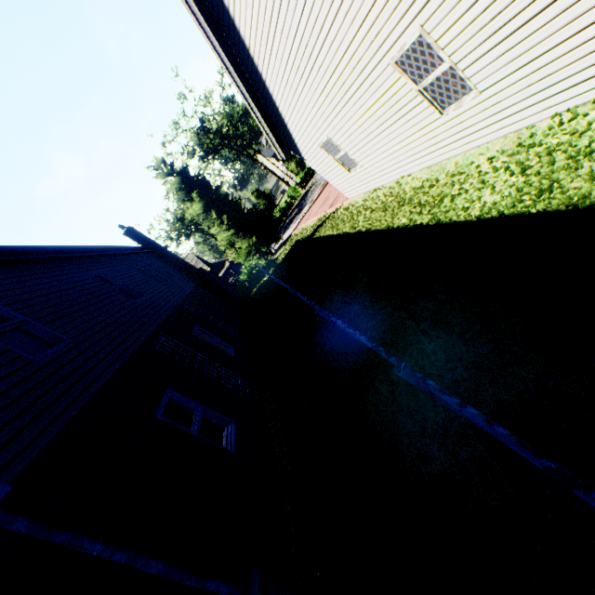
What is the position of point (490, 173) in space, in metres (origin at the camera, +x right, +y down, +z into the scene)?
(3.53, -2.27, 5.45)

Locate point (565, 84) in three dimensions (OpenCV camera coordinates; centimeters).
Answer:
(393, -313, 436)

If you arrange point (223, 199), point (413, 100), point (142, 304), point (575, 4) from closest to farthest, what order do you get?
1. point (575, 4)
2. point (413, 100)
3. point (142, 304)
4. point (223, 199)

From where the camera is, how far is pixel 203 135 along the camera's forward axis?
4131 centimetres

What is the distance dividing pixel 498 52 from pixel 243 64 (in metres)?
7.25

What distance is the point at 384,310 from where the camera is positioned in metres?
5.79

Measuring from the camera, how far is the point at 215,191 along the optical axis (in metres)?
29.7

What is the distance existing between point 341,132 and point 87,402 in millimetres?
9142

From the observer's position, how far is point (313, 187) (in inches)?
1588

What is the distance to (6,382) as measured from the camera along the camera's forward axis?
3.85m

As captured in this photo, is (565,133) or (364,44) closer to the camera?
(565,133)

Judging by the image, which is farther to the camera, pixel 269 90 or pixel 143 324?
pixel 269 90

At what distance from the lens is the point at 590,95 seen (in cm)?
429

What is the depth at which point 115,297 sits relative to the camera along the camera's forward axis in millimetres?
8523

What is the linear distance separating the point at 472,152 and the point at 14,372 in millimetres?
9041

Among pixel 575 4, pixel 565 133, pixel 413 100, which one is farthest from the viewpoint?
pixel 413 100

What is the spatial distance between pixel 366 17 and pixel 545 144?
3.75m

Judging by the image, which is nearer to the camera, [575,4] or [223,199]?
[575,4]

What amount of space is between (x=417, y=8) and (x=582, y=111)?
116 inches

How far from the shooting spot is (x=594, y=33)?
3.69 meters

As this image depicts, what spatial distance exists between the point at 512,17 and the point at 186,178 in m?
28.6

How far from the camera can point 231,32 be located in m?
7.92

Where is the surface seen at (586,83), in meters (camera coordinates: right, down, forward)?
(4.07, -3.02, 4.20)
